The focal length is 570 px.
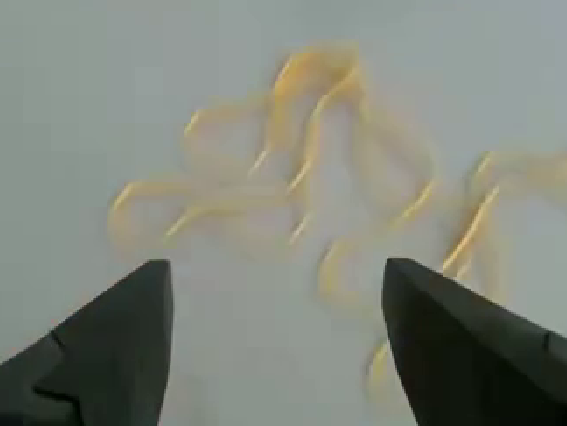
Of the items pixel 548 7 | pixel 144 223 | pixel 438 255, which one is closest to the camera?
pixel 144 223

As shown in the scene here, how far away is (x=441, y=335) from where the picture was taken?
8.8cm

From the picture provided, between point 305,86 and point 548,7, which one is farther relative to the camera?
point 548,7

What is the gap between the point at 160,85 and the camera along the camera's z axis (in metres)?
0.246

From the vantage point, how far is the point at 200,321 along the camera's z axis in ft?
0.767

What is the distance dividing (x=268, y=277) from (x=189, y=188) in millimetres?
50

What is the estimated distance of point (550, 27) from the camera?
0.940 feet

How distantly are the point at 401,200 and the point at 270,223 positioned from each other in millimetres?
59

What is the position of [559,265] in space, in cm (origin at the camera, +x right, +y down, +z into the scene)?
(12.1, 2.3, 26.7)

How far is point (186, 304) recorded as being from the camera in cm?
23.4

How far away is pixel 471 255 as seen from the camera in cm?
25.9

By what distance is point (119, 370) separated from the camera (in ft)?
0.230

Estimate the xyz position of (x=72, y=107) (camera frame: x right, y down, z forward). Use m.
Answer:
(-0.091, -0.045, 0.238)

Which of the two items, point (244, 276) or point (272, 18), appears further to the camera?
point (272, 18)

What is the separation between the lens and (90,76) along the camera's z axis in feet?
0.791

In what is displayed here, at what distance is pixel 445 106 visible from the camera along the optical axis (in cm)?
26.9

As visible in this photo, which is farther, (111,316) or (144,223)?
(144,223)

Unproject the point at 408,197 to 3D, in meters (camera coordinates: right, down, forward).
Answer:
(0.054, -0.007, 0.259)

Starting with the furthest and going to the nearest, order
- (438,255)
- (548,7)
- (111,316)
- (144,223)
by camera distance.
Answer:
1. (548,7)
2. (438,255)
3. (144,223)
4. (111,316)

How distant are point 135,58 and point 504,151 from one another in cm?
17.2

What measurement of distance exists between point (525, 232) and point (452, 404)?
19.9 cm

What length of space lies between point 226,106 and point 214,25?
0.128 ft

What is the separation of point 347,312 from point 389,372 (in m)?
0.029
